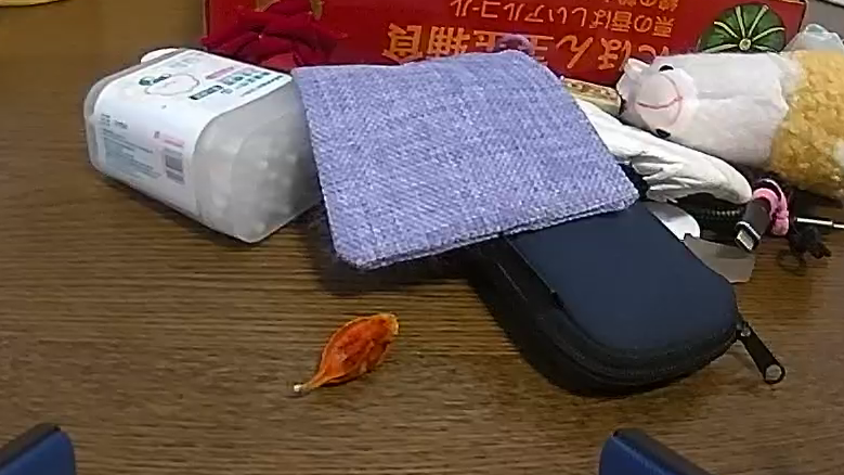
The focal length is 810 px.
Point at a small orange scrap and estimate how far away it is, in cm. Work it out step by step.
Location: (359, 344)
Endpoints: (316, 388), (390, 314)
Size in the image = sqrt((390 - 316)^2 + (388 - 314)^2) = 105 px
True size ≈ 3.1 cm
Depth = focal length * true size / size in the image = 810 * 3.1 / 105 = 23.9 cm
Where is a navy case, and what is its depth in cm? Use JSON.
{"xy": [606, 305], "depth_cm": 22.6}
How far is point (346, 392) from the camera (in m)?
0.228
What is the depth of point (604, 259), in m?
0.239
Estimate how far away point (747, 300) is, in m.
0.275
